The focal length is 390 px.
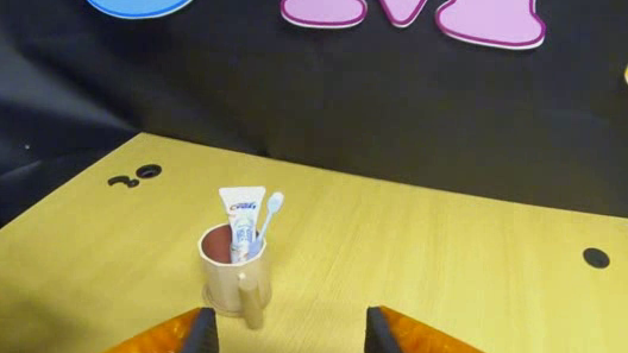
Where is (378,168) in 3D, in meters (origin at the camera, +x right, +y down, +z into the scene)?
(0.114, -0.015, 0.667)

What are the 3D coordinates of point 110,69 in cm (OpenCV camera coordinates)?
(-40.1, -23.5, 65.4)

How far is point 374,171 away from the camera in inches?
26.75

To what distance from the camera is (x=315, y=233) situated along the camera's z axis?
0.587 meters

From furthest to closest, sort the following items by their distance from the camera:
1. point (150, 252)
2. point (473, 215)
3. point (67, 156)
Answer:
1. point (67, 156)
2. point (473, 215)
3. point (150, 252)

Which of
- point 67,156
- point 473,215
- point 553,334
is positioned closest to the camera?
point 553,334

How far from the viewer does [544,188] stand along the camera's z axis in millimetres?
569

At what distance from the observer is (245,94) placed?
24.62 inches

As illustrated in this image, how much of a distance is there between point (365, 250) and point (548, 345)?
12.37 inches

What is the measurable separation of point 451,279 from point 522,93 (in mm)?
309

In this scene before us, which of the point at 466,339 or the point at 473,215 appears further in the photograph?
the point at 473,215

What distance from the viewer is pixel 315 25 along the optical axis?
0.490 m

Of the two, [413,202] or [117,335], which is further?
[413,202]

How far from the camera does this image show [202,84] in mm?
634

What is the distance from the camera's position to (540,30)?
0.398 m

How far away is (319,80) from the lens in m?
0.559

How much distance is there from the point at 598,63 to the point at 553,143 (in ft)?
0.520

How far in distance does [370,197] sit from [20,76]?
85.0cm

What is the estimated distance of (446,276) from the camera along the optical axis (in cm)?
50.4

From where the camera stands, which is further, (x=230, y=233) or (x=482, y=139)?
(x=482, y=139)

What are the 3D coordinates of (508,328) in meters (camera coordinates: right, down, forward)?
(0.252, 0.226, 0.414)

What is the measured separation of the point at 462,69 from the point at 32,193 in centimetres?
108.4

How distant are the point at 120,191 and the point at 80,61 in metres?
0.323
